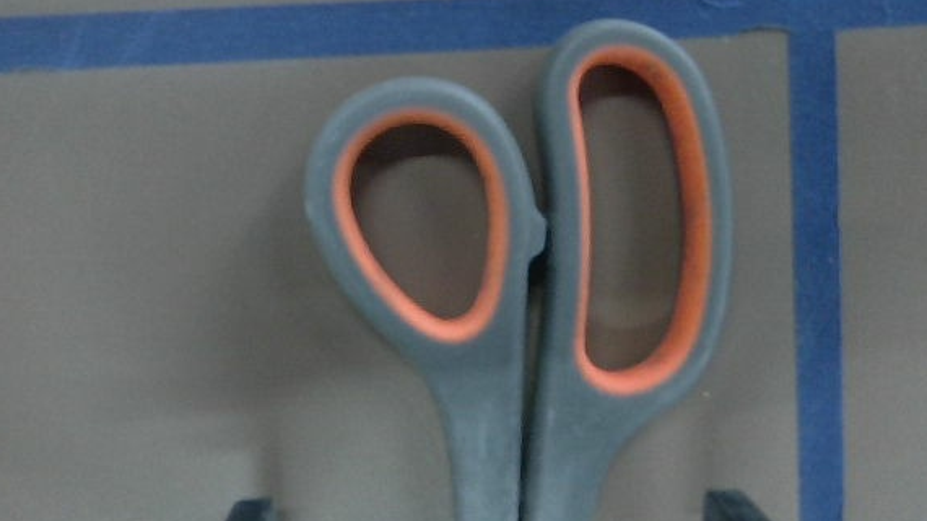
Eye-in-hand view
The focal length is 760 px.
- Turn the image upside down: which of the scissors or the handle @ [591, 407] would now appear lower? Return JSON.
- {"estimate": "the handle"}
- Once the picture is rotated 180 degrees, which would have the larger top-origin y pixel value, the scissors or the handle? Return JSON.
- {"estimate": "the handle"}
